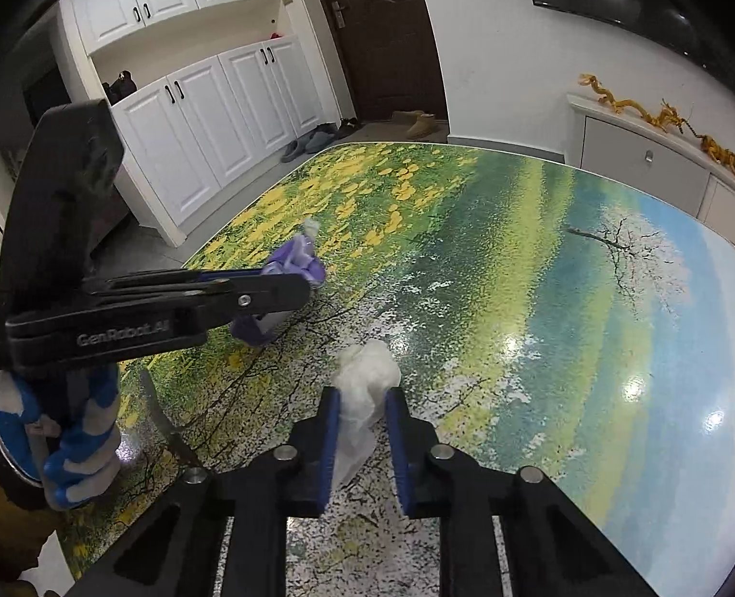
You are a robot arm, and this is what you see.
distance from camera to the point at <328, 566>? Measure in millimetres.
82 millimetres
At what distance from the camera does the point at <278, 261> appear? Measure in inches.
6.2 inches
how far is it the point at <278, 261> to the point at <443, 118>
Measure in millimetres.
2130 millimetres
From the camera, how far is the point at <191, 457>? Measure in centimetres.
12.8 centimetres
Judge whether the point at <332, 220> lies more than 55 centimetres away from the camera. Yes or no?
no
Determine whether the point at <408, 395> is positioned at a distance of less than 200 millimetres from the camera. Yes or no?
yes
